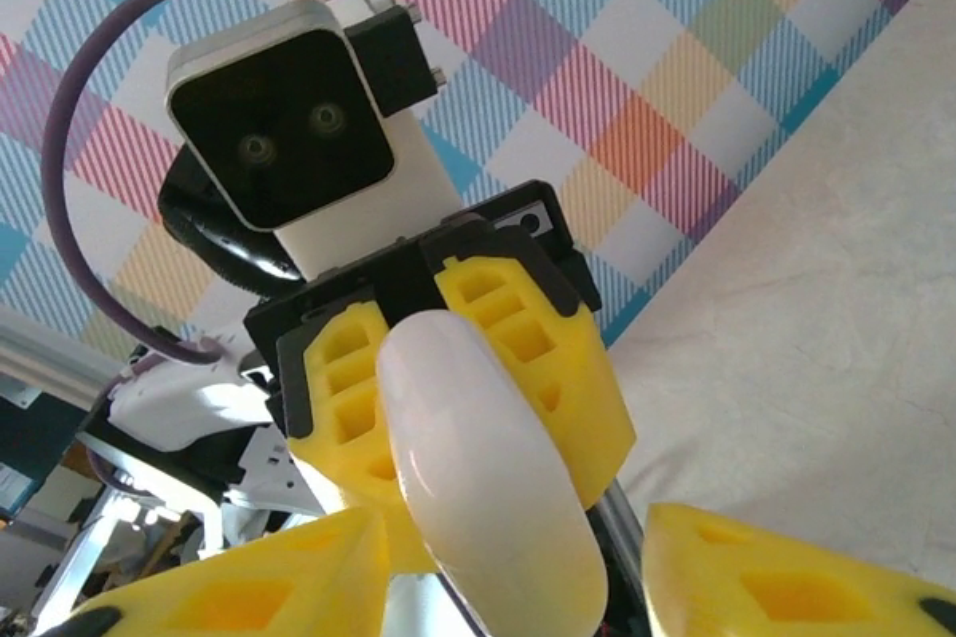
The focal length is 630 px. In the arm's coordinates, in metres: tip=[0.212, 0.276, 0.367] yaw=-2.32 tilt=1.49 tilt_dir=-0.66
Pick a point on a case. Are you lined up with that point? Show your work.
Case: pixel (487, 474)
Going straight down, the gripper lands at: (513, 537)
Offset right in the picture ≈ 0.008 m (measured in the arm's xy plane; from this camera angle, the point appears left of the landing spot)
Offset up in the picture ≈ -0.002 m
Picture right, in the arm's axes = (cos(yaw), sin(yaw)) = (cos(-2.32), sin(-2.32)) = (-0.681, -0.732)
Picture up, in the arm's axes = (-sin(yaw), cos(yaw)) = (0.732, -0.681)
Move = offset right × picture right + offset up × picture up = 0.008 × (-0.681, -0.732) + (-0.002) × (0.732, -0.681) = (-0.007, -0.004) m
Goal = tip + move = (0.212, 0.276) + (-0.007, -0.004) = (0.205, 0.272) m
Distance to move = √((-0.007)² + (-0.004)²) = 0.008 m
Lined up (within 0.02 m)? 0.008 < 0.02, so yes
